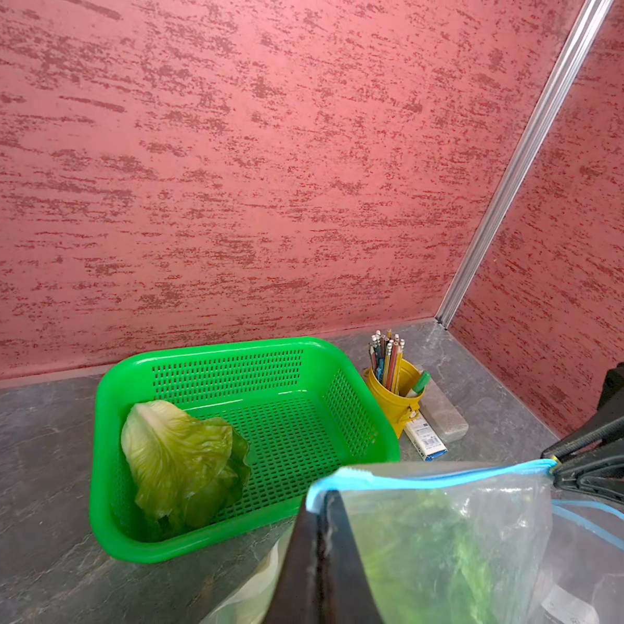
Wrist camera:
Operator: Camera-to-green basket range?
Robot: 25.3 inches
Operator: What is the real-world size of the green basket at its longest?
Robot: 14.7 inches
